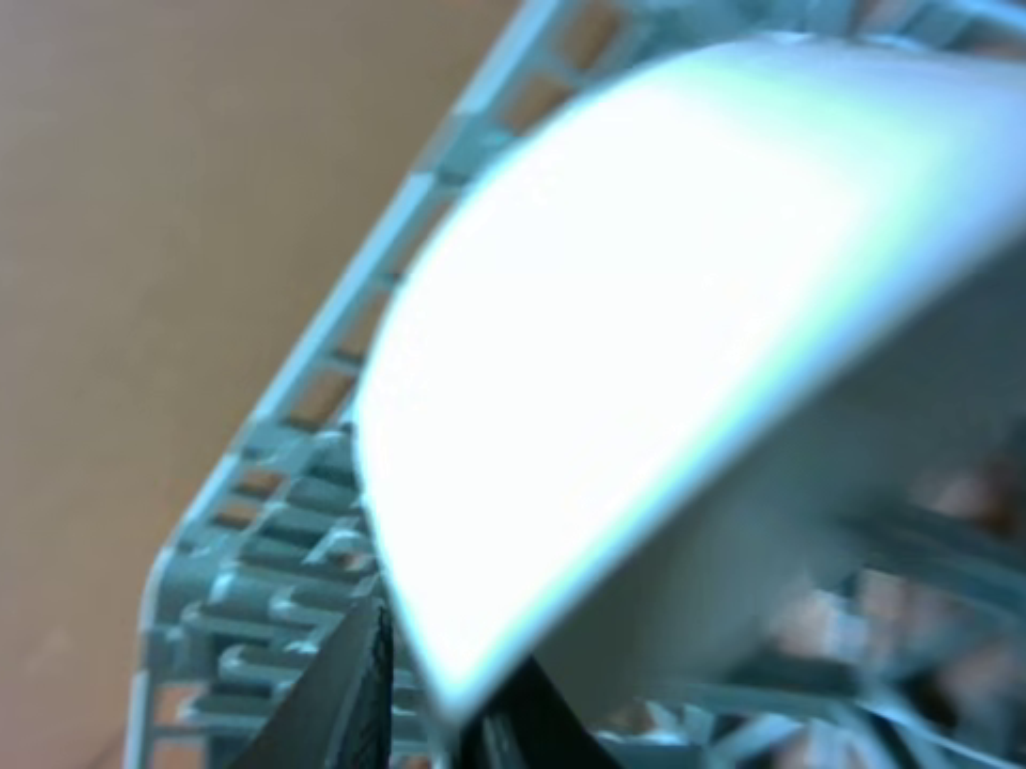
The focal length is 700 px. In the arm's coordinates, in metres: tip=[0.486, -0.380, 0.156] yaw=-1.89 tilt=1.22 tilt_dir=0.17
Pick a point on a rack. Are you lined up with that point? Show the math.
Rack: at (246, 588)
Where the gripper would land if lowered vertically: (878, 713)
Offset right in the picture: about -0.365 m
Offset up in the picture: about 0.105 m
Picture right, in the arm's axes = (cos(yaw), sin(yaw)) = (cos(-1.89), sin(-1.89)) = (-0.314, -0.949)
Picture up, in the arm's axes = (-sin(yaw), cos(yaw)) = (0.949, -0.314)
Move = offset right * picture right + offset up * picture up = -0.365 * (-0.314, -0.949) + 0.105 * (0.949, -0.314) = (0.214, 0.313) m
Target = tip + move = (0.486, -0.380) + (0.214, 0.313) = (0.700, -0.067) m
Distance to move = sqrt(0.214^2 + 0.313^2) = 0.379 m
Lined up (within 0.02 m)? 0.379 >= 0.02, so no
